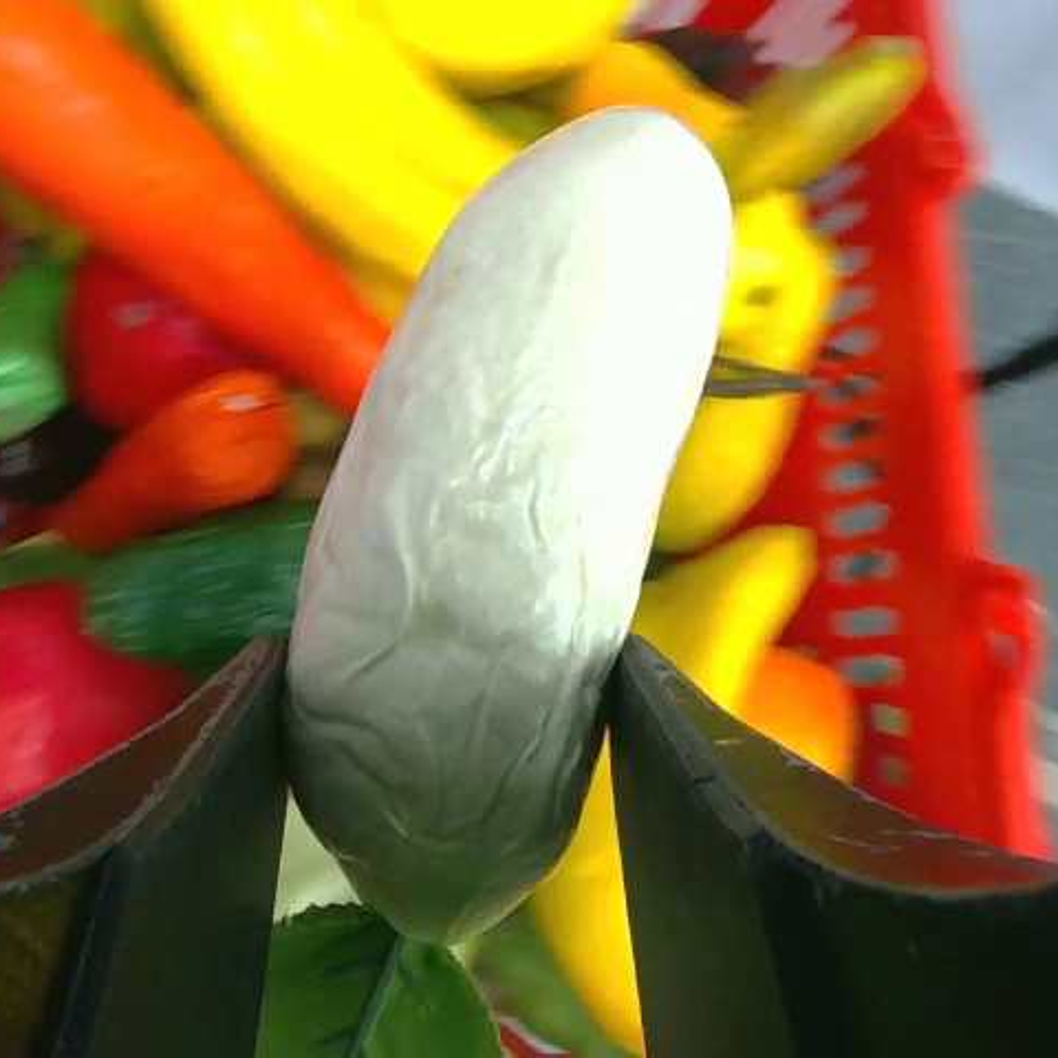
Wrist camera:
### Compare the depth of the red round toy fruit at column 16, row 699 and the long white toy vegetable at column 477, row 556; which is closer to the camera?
The long white toy vegetable.

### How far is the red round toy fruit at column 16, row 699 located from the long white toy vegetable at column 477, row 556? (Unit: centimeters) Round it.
16 centimeters.

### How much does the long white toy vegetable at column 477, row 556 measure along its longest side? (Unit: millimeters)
120 millimeters.

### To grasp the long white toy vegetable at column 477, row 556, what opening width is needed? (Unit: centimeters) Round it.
4 centimeters.

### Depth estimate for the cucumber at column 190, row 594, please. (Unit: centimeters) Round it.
24 centimeters.

